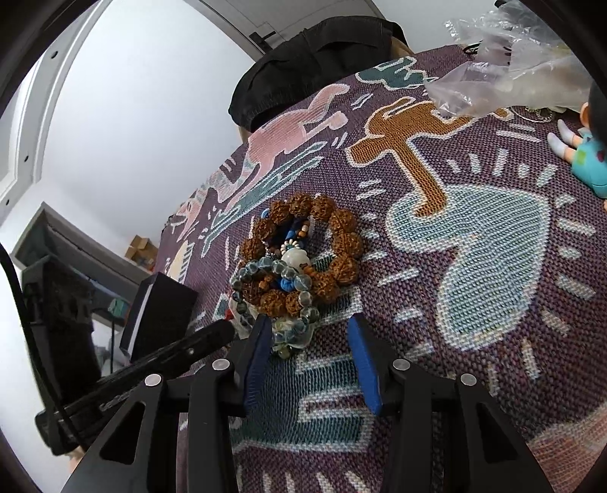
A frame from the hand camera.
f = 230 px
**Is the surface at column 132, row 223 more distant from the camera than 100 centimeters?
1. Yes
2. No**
1. Yes

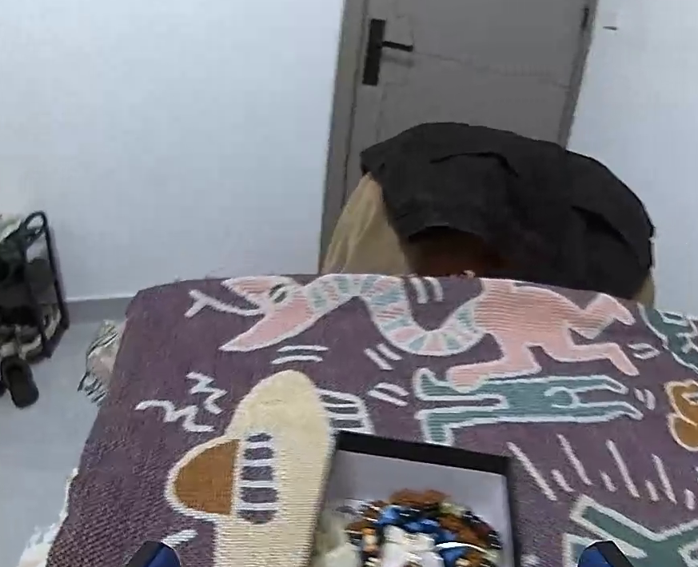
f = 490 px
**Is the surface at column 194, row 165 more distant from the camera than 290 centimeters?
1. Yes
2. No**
2. No

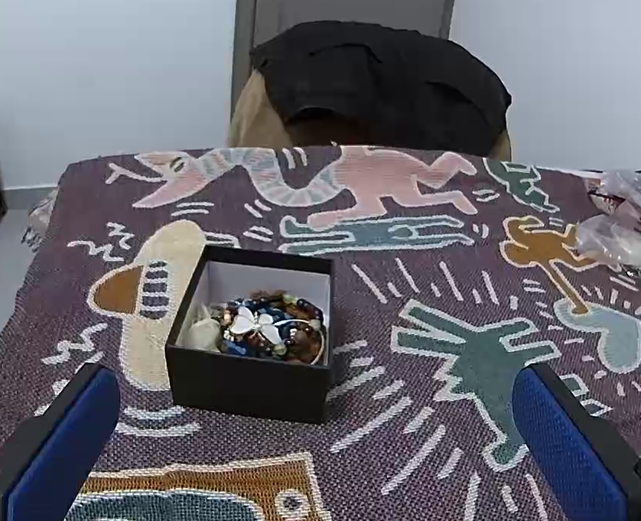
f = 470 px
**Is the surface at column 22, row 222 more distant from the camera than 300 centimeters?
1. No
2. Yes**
1. No

